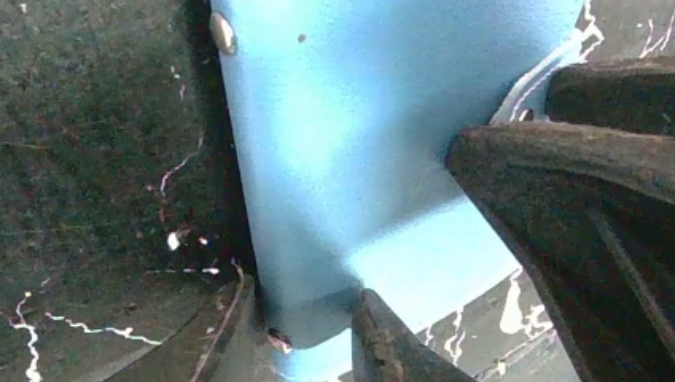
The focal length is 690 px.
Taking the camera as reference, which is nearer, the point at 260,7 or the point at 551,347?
the point at 260,7

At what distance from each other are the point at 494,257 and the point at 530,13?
6.5cm

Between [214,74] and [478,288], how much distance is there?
0.304 feet

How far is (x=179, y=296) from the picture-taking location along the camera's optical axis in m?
0.143

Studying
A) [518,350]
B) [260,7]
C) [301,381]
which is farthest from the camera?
[518,350]

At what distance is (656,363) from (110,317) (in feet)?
0.327

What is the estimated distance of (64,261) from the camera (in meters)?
0.123

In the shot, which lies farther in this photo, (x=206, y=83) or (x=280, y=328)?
(x=280, y=328)

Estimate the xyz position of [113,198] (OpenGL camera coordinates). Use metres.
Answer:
(-0.040, -0.001, -0.122)

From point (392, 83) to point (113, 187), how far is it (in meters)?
0.052

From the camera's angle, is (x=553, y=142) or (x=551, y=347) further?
(x=551, y=347)

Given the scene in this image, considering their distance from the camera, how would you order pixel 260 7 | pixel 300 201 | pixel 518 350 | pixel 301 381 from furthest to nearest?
pixel 518 350
pixel 301 381
pixel 300 201
pixel 260 7

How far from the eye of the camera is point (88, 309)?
131mm

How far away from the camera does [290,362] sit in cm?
15.0

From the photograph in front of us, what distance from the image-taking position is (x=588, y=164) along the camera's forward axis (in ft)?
0.349

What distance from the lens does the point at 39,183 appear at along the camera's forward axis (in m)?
0.112

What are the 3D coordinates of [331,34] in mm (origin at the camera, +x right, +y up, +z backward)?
(-1, 25, -109)

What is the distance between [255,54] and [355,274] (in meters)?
0.056

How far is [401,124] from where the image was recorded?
0.128 m

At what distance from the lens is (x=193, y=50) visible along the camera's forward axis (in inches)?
4.57

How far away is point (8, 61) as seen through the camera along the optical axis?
0.100m

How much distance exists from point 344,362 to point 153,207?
0.060 metres

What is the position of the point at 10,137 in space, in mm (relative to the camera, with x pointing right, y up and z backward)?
(-52, 8, -106)
